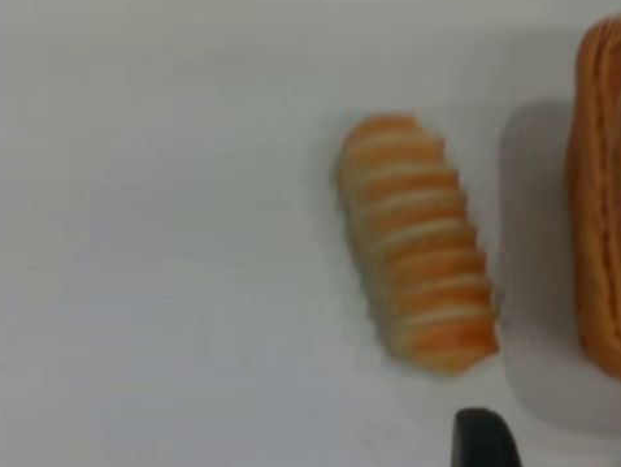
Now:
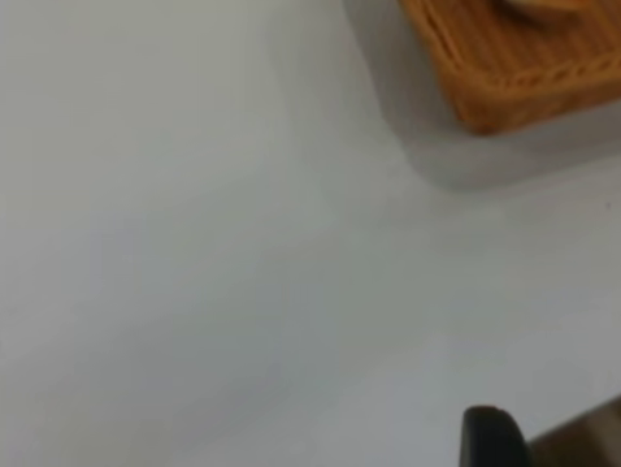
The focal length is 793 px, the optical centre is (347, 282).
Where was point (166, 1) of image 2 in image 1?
[345, 37]
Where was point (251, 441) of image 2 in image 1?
out of view
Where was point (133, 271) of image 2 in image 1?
[178, 370]
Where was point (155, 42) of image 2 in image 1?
[313, 83]
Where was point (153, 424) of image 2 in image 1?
out of view
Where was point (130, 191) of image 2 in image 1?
[214, 264]
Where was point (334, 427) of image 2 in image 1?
out of view
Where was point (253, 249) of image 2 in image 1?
[325, 400]
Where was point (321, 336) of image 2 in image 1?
out of view
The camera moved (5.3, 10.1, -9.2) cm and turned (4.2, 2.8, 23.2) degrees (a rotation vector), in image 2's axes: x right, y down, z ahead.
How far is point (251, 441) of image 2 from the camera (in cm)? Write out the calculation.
Match in image 1: out of view, so can't triangulate
Depth by eye ≈ 39.1 cm
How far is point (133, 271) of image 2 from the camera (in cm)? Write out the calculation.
Match in image 1: (178, 370)
Lens distortion: small
With the camera's turn undone = (178, 370) rotated by (-4.2, -2.8, -23.2) degrees = (197, 498)
Shift in y = 498 − 271 = 227 px
Pixels from centre = 498 − 282 = 216 px
Depth = (focal length × move down − pixels from centre × move ahead) / shift = (793 × 10.1 − 216 × (-9.2)) / 227 = (8009.3 − (-1987.2)) / 227 = 9996.5 / 227 = 44.0 cm
